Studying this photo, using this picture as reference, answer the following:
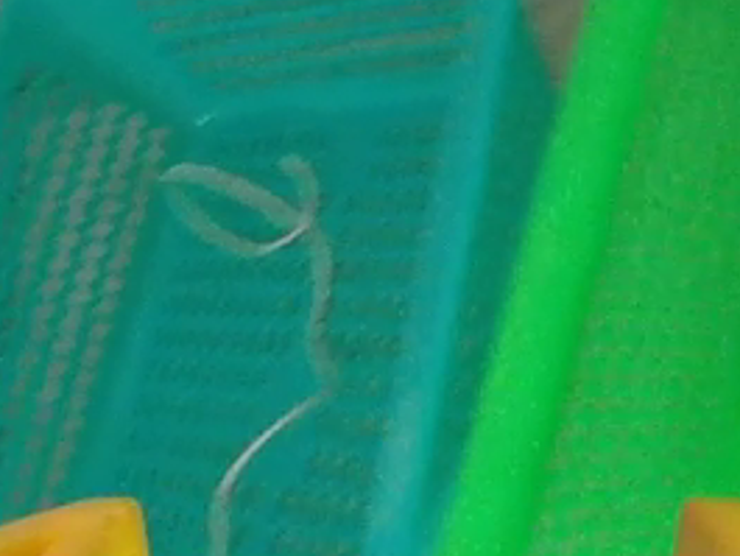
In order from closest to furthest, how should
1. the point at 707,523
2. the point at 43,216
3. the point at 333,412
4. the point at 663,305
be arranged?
the point at 707,523
the point at 663,305
the point at 333,412
the point at 43,216

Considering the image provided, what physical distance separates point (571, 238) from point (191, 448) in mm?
227

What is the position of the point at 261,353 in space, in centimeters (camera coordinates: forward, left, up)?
(45.4, 4.4, -3.0)

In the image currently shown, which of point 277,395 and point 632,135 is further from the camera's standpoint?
point 277,395

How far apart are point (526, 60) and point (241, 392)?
18.9cm

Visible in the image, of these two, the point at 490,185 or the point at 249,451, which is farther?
the point at 249,451

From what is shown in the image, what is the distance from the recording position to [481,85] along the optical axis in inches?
12.04

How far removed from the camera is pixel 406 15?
0.42 metres

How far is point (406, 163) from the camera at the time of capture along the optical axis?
44.3cm

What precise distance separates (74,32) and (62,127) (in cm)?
4.2

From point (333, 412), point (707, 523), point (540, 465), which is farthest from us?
point (333, 412)

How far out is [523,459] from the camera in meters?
0.27

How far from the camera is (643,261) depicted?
29.8 cm

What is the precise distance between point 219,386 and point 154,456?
0.132ft

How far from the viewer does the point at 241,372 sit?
456mm

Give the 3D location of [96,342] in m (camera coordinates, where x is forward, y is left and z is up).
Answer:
(0.489, 0.119, -0.027)

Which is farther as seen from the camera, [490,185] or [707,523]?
[490,185]

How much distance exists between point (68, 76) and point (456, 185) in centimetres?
24.9

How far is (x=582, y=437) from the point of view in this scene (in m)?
0.28

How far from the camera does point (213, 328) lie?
47.3 cm

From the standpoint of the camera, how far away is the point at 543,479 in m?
0.28

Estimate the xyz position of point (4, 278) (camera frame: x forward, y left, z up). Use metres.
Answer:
(0.461, 0.151, 0.001)

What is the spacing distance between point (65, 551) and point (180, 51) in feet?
1.41
